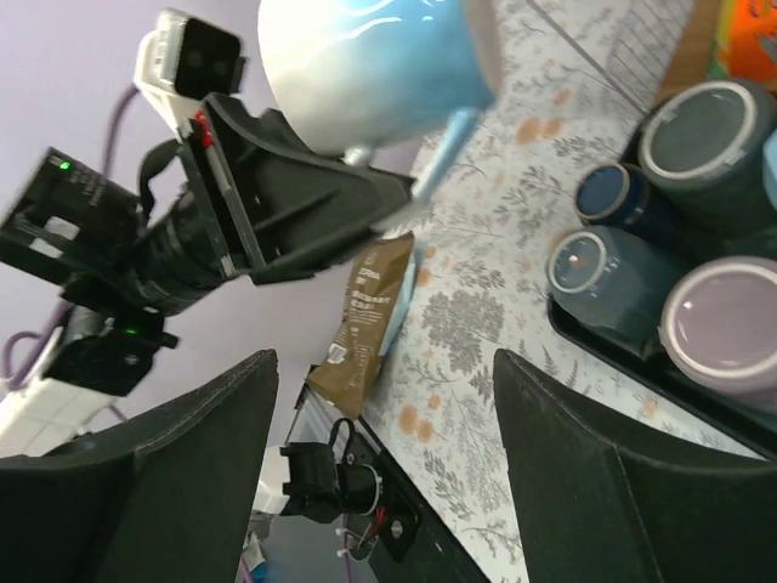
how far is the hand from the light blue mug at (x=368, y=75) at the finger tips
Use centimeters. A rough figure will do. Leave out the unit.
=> 11
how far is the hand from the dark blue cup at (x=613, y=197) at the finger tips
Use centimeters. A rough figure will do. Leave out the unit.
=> 31
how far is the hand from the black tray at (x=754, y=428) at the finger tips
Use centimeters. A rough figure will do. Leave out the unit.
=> 31
